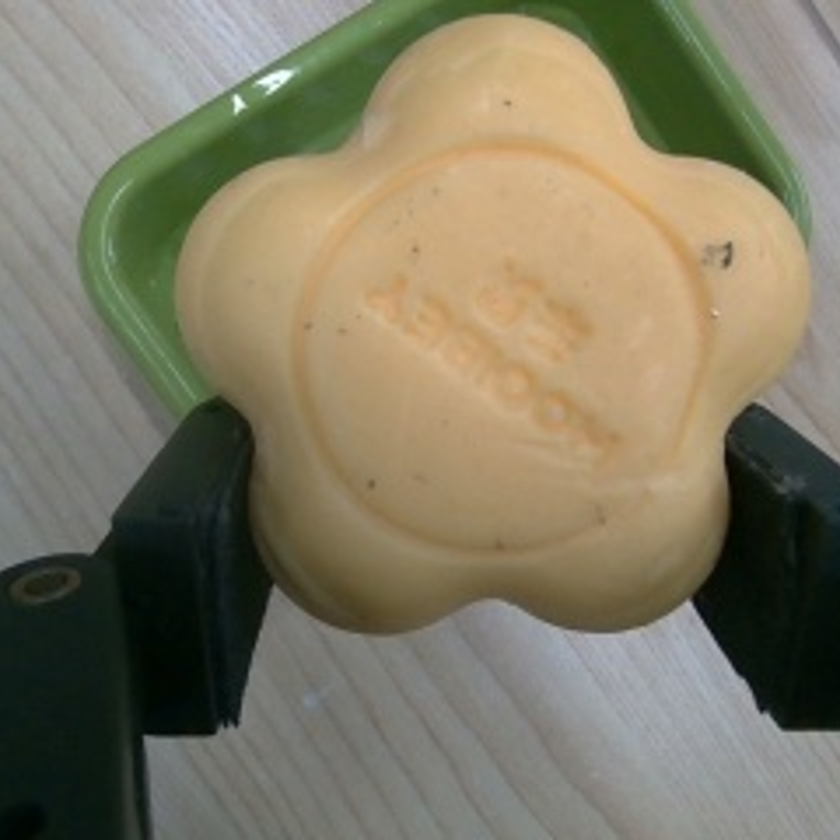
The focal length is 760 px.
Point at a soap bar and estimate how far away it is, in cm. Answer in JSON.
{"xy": [488, 292], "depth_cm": 6.7}
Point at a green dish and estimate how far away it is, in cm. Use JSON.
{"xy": [288, 113], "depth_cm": 14.1}
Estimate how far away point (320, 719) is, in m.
0.17
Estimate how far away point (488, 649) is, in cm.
17.6
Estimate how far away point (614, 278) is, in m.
0.07
